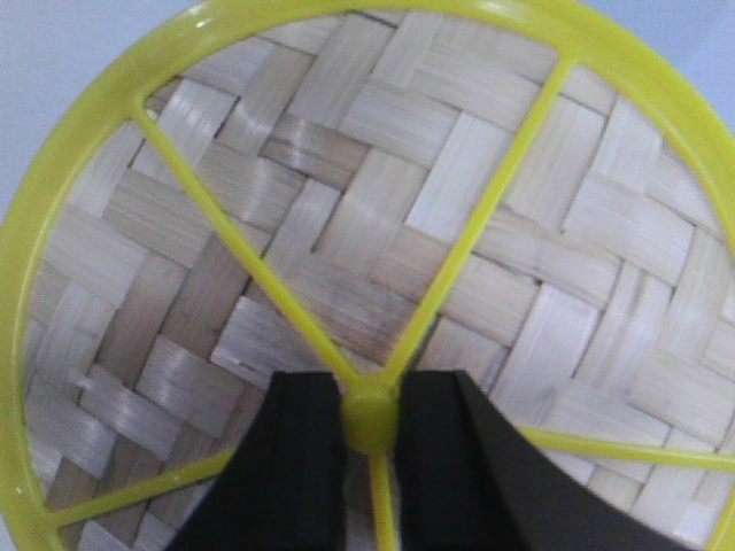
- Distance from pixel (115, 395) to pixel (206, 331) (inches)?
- roughly 1.1 in
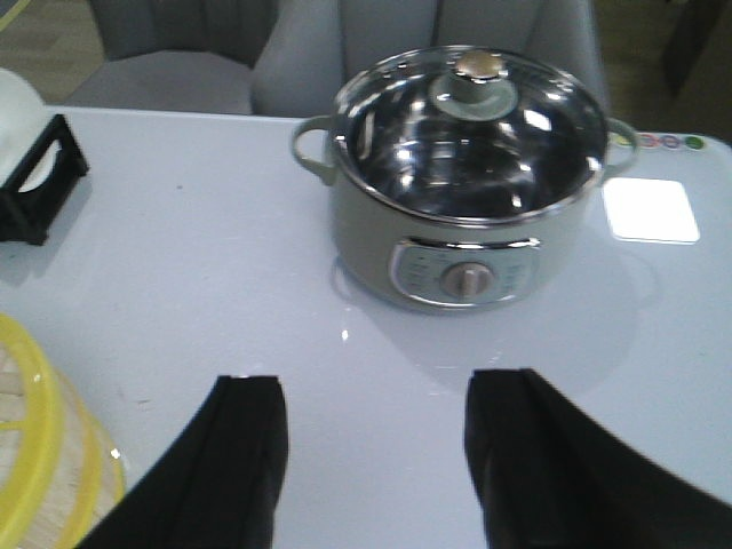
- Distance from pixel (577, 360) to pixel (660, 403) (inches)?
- roughly 2.9 in
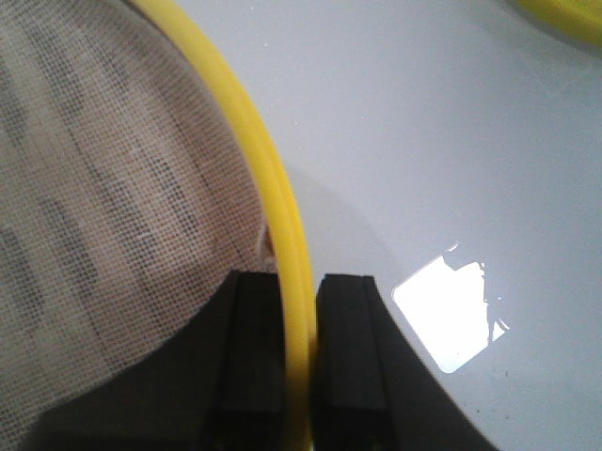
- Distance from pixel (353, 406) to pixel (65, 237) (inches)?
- roughly 4.4 in
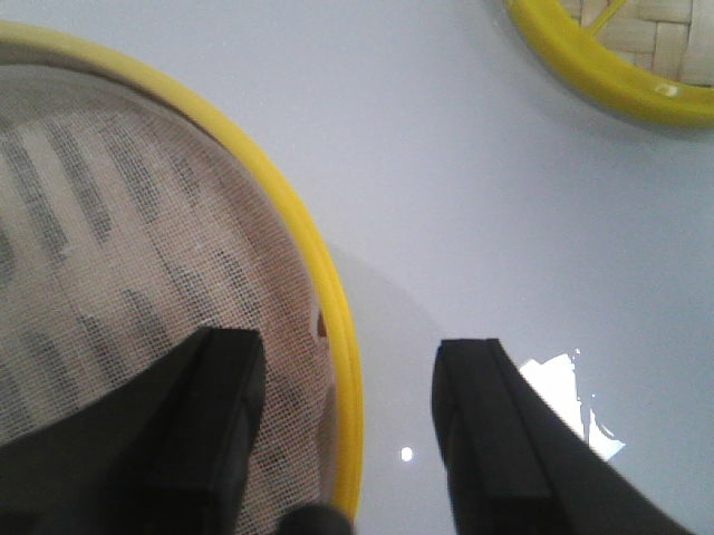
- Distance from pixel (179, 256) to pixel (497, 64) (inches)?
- roughly 8.4 in
